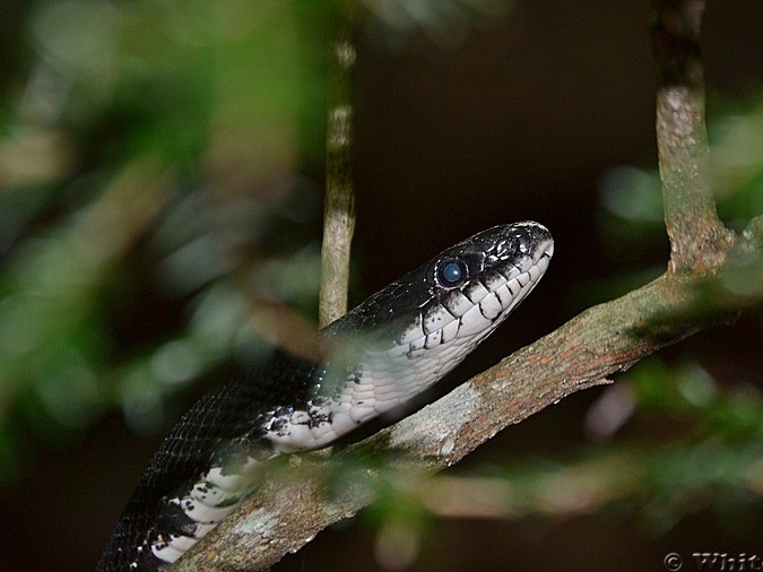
**Question:** From the camera, how far is the thin twig located at x=338, y=190?
**Answer:** 26.4 cm

**Question:** What's the z-distance of the tree branch located at x=514, y=384 from the camera?
**Answer:** 24.8 cm

**Question:** How do the surface at x=506, y=286 and the surface at x=464, y=410 compare, which is closer to the camera?
**Answer:** the surface at x=464, y=410

**Question:** closer to camera: the surface at x=339, y=206 or the surface at x=190, y=135?
**Answer:** the surface at x=190, y=135

**Question:** The thin twig located at x=338, y=190 and the tree branch located at x=514, y=384: distance?
**Answer:** 5.3 cm

**Question:** How distant is the surface at x=506, y=286 from the surface at x=190, y=135?
**Answer:** 18.4 cm

